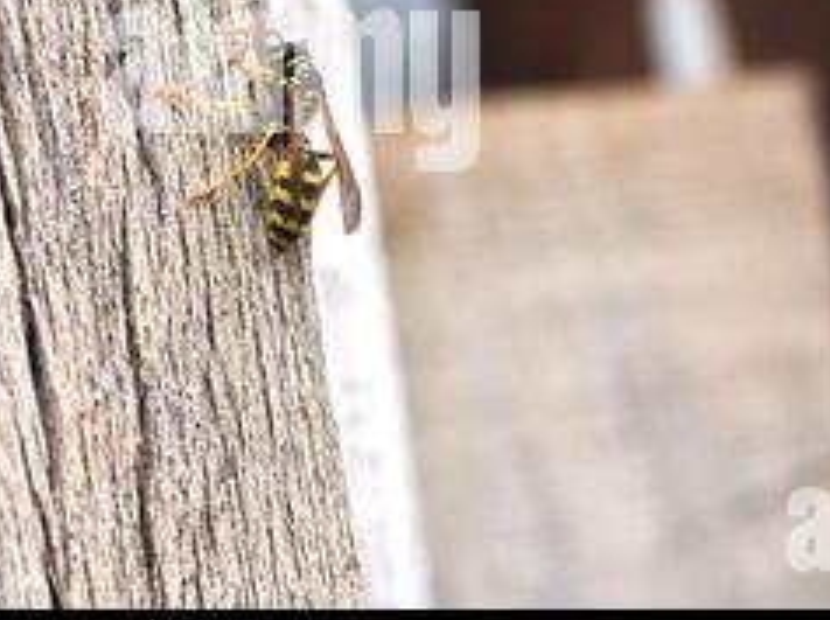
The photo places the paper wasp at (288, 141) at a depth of 32.3 centimeters.
